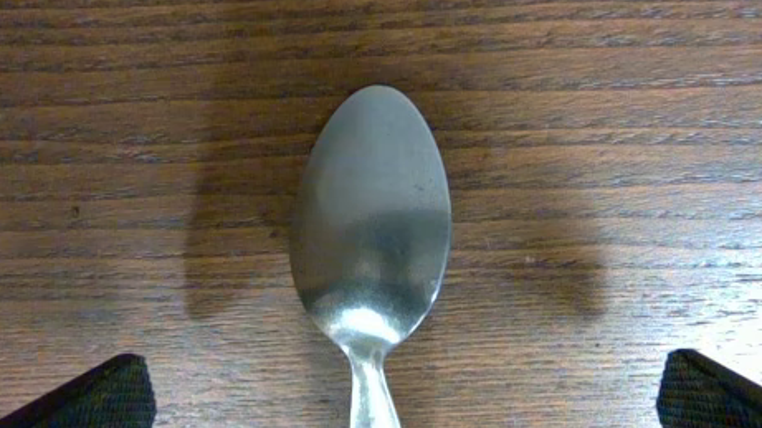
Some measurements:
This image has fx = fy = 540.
Q1. Tell the distance of the fingers tips to the spoon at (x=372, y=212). In centimeters, please. Use a full sentence.
A1. Distance from the claw tips to the spoon is estimated at 3.1 centimetres.

